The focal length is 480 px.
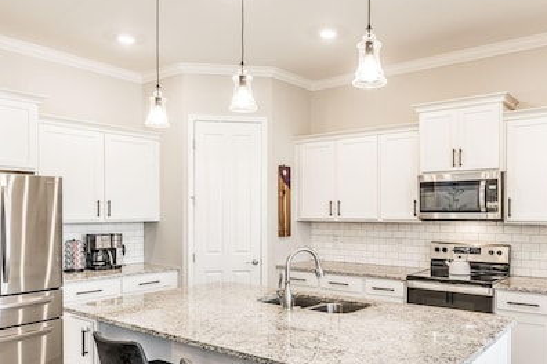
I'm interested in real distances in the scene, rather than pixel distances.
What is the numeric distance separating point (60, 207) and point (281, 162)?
7.11 feet

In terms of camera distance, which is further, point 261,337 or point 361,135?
point 361,135

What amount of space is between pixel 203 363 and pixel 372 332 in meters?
1.04

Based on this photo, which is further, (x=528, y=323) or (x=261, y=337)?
(x=528, y=323)

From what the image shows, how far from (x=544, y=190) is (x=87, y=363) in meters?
3.44

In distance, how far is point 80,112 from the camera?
5.05 m

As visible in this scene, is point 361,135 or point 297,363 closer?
point 297,363

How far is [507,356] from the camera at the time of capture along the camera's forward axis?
7.35 feet

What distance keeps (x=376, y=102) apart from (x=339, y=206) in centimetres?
117

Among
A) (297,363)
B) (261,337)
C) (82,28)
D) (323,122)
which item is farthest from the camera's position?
(323,122)

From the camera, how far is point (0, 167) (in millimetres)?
4020

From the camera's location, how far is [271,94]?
5.14 m

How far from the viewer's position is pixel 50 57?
483 cm

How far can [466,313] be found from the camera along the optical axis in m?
2.52

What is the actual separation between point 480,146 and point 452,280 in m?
1.13

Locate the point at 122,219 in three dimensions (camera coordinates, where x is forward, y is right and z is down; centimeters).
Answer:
(486, -146, 38)

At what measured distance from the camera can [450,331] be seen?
2.14 metres

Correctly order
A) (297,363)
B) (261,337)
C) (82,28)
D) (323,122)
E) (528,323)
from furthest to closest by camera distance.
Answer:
(323,122)
(82,28)
(528,323)
(261,337)
(297,363)

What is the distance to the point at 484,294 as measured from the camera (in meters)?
3.58

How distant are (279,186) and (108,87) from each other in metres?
2.04

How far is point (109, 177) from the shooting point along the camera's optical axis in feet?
15.8

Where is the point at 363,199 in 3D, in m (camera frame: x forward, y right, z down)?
(4.77, 0.91, 0.18)

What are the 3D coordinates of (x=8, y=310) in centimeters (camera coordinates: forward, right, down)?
(364, -190, 94)
